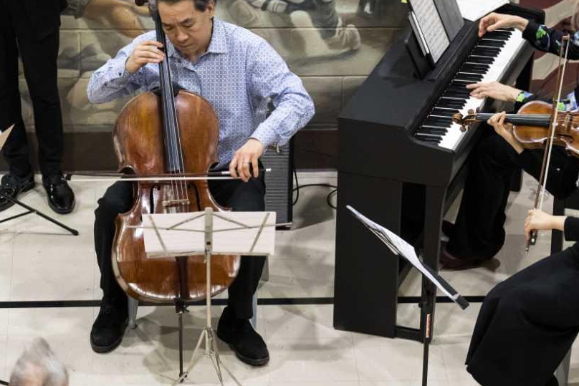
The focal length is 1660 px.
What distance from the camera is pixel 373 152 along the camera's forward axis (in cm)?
552

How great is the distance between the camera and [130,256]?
518cm

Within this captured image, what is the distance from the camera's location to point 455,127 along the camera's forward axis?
558cm

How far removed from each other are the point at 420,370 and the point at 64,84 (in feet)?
6.48

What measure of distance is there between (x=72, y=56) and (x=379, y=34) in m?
1.23

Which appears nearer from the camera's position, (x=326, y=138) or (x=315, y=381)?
(x=315, y=381)

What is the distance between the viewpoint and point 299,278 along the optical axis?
6195mm

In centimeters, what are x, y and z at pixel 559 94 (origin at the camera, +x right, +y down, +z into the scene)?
(86, -31, 538)

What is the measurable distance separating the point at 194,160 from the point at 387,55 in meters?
0.96

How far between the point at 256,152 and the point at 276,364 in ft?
2.46

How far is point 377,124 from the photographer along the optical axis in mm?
5486

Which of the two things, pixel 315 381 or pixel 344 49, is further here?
pixel 344 49

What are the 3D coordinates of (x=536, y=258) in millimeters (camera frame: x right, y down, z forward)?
(932, 249, 6396)

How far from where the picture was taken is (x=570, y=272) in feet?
17.1

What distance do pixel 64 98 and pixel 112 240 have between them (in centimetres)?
126

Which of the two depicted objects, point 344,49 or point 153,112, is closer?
point 153,112

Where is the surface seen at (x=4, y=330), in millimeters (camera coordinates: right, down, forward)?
(-995, 482, 5768)

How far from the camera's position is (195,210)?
518 cm

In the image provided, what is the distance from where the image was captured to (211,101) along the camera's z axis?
574 cm

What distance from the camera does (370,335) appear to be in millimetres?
5846

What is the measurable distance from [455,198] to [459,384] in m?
0.82
